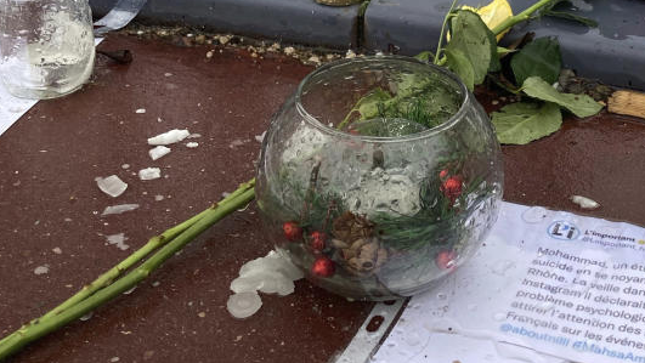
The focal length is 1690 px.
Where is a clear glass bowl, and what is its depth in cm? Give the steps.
Pixel: (380, 175)
Opposite edges: (289, 253), (473, 97)
Size in pixels = √((473 - 289)² + (253 - 97)²) = 241 px
Real size ≈ 11.2 cm
Depth = focal length · real size / size in pixels = 1690 · 11.2 / 241 = 78.5 cm
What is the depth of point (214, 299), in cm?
82.4
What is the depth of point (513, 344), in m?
0.797
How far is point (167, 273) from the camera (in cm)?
84.1
